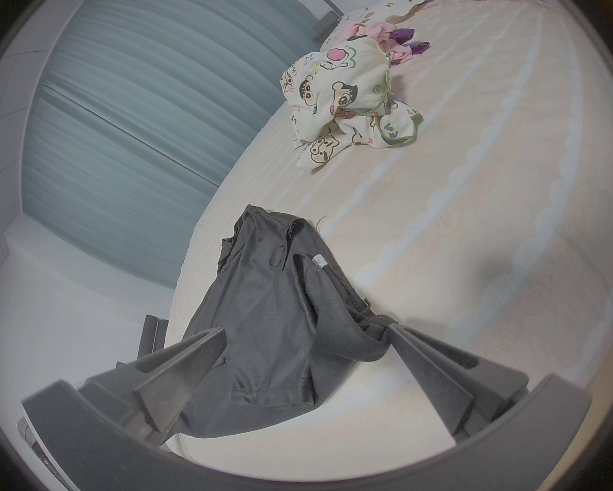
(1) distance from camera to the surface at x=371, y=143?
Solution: Looks like 7.7 in.
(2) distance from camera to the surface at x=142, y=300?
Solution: Looks like 64.7 in.
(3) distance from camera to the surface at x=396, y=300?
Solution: Looks like 4.6 in.
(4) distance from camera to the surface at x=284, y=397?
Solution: Looks like 5.1 in.
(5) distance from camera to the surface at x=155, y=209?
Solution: Looks like 54.7 in.
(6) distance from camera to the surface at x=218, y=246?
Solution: Looks like 19.7 in.
